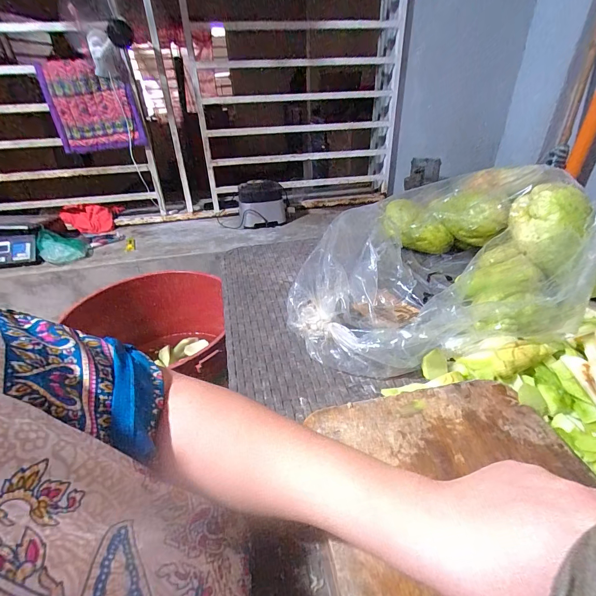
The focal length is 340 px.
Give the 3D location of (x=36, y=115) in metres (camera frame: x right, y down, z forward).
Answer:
(-0.973, -0.679, 1.255)

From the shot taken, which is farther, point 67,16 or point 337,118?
point 337,118

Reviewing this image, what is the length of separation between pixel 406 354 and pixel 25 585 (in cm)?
36.1

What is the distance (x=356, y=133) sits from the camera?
67.66 inches

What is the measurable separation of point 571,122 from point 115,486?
1829 millimetres

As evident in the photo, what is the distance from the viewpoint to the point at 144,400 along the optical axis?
0.25 meters

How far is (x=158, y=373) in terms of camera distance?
27.5 centimetres

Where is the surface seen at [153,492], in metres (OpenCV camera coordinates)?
(-0.088, 0.118, 0.205)

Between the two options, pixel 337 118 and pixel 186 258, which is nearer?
pixel 186 258

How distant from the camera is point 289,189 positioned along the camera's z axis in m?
1.79

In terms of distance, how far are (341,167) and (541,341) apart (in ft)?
5.21

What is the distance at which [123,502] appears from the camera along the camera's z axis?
0.630 feet

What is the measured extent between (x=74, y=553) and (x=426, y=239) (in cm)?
63.7

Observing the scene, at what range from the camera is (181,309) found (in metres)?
1.10

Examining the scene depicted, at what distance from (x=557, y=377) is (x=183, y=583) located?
407 millimetres

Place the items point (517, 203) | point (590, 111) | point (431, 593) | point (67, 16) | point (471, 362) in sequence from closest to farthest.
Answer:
point (431, 593)
point (471, 362)
point (517, 203)
point (67, 16)
point (590, 111)

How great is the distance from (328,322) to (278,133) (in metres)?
1.42

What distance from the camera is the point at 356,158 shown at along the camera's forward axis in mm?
1759

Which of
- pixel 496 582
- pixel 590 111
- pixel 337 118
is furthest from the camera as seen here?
pixel 337 118

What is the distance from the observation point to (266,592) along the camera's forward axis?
25.0 centimetres

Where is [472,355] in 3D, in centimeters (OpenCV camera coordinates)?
(21.7, 7.1, 42.1)

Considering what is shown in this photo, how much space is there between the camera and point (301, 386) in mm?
415

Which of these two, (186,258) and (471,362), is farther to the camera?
(186,258)
